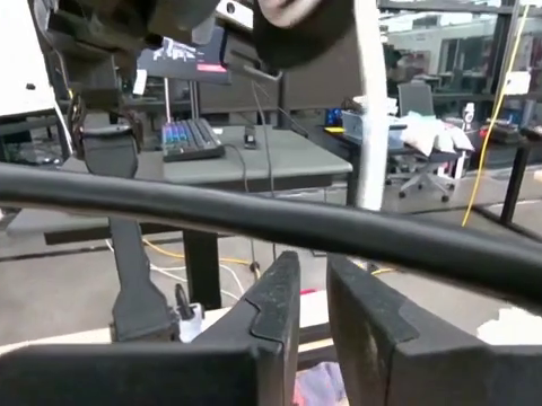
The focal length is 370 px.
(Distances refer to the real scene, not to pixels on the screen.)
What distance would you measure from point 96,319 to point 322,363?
1.654 m

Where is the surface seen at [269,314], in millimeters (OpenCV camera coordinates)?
(0, 20, 67)

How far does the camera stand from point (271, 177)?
2.829 feet

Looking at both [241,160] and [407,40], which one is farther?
[407,40]

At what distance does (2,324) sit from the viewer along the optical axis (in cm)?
181.3

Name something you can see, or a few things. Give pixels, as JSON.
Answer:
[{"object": "thick dark cable", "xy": [248, 220]}, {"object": "white strand", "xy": [372, 98]}]

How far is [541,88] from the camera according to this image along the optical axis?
3.675 m

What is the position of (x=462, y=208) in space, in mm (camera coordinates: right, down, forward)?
(1711, 45, 3214)

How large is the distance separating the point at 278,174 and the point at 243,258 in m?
1.628

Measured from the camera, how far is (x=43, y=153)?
308.3cm

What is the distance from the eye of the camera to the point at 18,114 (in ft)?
8.472

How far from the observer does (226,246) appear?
2.593m

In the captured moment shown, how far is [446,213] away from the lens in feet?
10.278

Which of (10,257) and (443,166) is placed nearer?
(10,257)

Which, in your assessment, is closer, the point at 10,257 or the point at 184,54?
the point at 184,54

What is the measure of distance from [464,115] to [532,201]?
1.496 meters

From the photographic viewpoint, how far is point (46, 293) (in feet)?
6.731

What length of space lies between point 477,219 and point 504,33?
191.3cm
